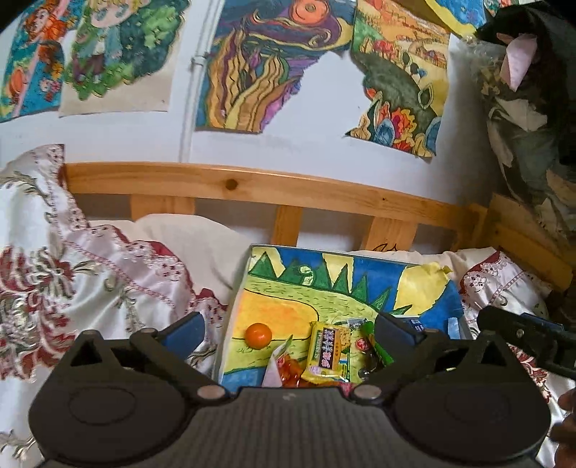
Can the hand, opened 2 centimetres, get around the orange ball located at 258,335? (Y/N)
N

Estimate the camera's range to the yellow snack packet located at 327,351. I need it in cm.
The estimated depth of the yellow snack packet located at 327,351 from the camera is 30.8 centimetres.

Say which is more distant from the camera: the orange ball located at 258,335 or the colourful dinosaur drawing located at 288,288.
Between the orange ball located at 258,335 and the colourful dinosaur drawing located at 288,288, the object deeper in the scene is the colourful dinosaur drawing.

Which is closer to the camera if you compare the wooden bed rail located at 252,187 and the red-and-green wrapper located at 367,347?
Looking at the wooden bed rail located at 252,187 and the red-and-green wrapper located at 367,347, the camera sits closer to the red-and-green wrapper.

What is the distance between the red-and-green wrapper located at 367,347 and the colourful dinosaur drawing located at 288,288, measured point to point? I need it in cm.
Taking depth into account, the red-and-green wrapper located at 367,347 and the colourful dinosaur drawing located at 288,288 are 15.4 centimetres apart.

